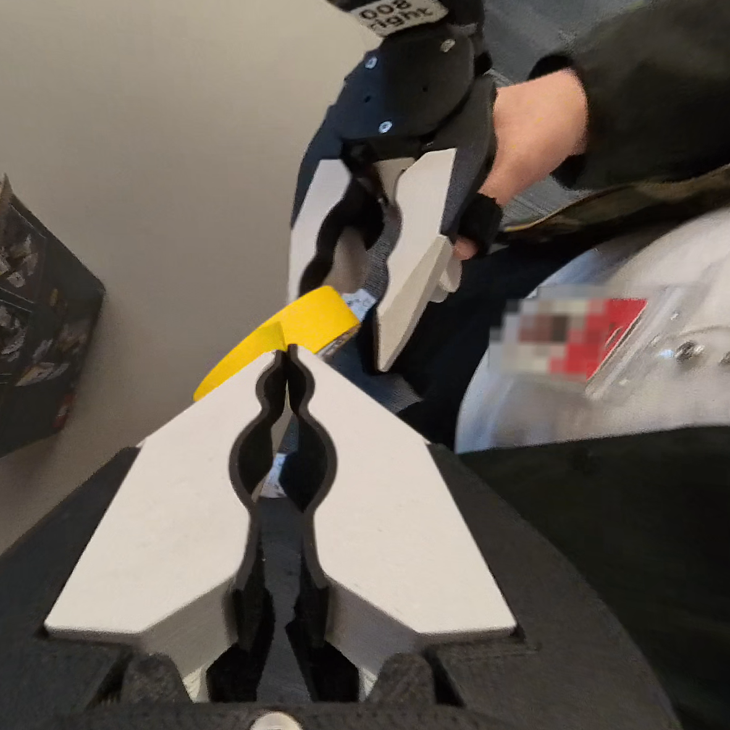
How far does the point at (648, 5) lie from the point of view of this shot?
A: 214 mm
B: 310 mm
B
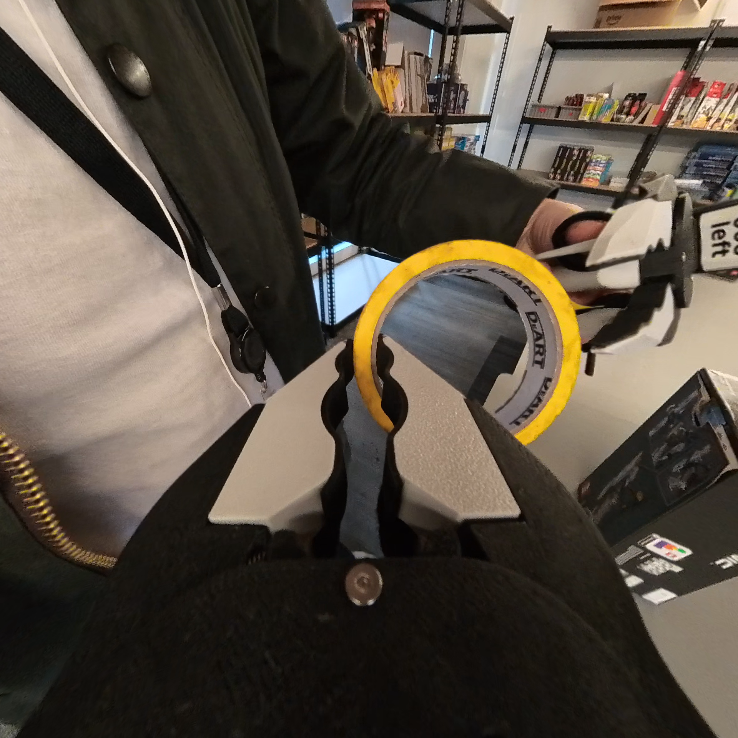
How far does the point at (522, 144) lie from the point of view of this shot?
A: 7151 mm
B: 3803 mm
B
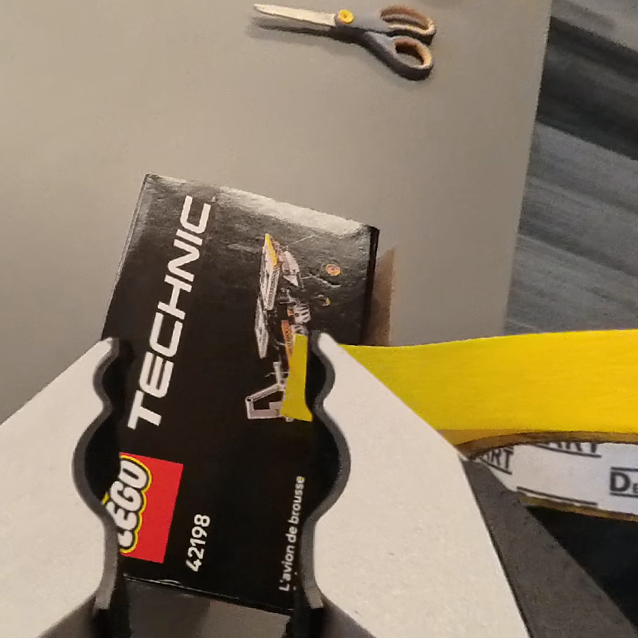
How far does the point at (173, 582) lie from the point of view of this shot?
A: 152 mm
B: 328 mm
A
